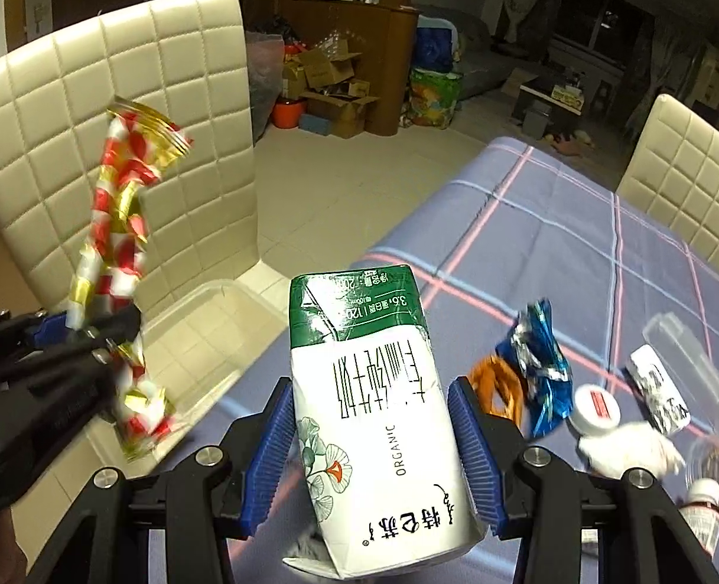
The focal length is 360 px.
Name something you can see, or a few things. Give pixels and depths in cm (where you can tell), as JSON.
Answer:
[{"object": "blue checked tablecloth", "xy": [580, 252], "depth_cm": 33.1}, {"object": "bin", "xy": [209, 324], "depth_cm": 58.7}, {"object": "white lid", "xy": [596, 408], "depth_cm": 19.2}, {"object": "clear plastic box", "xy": [693, 377]}, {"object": "blue foil wrapper", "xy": [540, 365], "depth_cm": 20.4}]

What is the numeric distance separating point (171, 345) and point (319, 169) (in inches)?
59.28

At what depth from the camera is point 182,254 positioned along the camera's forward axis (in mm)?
522

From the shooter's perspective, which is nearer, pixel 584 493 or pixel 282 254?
pixel 584 493

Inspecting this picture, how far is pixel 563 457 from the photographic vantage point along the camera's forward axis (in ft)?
0.605

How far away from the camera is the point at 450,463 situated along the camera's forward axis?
91 mm

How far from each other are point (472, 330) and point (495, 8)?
6.222 m

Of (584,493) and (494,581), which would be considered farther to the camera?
(494,581)

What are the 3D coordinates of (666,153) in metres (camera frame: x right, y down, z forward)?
(0.560, -0.262, 0.453)

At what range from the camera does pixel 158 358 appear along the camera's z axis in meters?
0.531

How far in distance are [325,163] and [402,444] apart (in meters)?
1.965

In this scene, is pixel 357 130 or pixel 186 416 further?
pixel 357 130

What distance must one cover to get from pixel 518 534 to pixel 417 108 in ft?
8.848

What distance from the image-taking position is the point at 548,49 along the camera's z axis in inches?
169.40

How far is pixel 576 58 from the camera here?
4140mm

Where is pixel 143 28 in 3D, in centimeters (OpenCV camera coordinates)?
(-26.1, -31.5, 29.0)

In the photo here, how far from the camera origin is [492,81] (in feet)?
11.244

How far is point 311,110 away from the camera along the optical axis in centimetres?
212.2
